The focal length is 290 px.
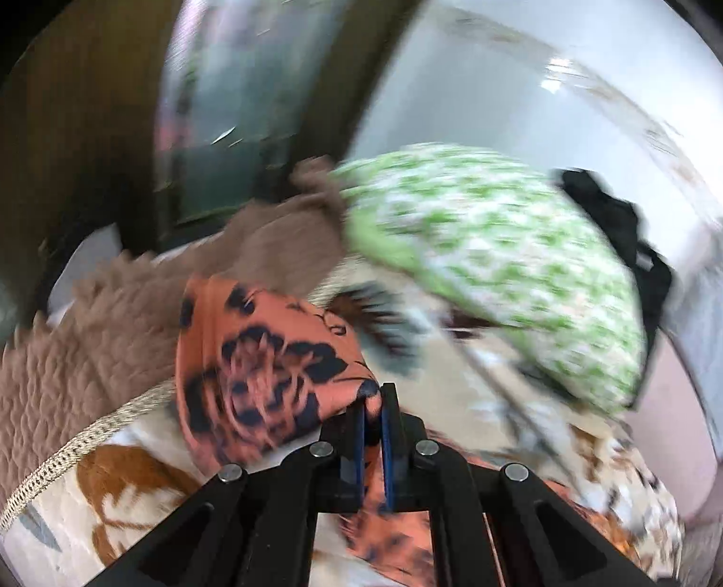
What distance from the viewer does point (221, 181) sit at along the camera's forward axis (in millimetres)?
616

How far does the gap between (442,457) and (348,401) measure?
0.138 feet

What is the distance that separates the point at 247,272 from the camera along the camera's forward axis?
0.262 metres

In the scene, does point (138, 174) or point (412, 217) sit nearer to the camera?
point (412, 217)

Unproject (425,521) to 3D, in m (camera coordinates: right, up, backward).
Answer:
(0.049, -0.173, -0.168)

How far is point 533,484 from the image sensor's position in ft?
0.162

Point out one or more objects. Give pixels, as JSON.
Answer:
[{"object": "quilted brown throw", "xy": [84, 360]}]

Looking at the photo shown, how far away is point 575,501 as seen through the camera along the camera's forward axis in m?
0.237

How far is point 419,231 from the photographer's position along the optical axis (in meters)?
0.291

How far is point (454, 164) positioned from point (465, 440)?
308mm

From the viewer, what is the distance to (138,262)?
200 mm

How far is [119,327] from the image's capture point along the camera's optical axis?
165 mm

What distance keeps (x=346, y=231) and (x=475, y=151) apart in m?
0.224

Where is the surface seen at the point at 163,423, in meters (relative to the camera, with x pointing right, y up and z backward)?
(-0.134, -0.084, -0.148)

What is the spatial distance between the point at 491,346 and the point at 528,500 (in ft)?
0.991

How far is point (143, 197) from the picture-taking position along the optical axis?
46.1cm

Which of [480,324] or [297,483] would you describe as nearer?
[297,483]
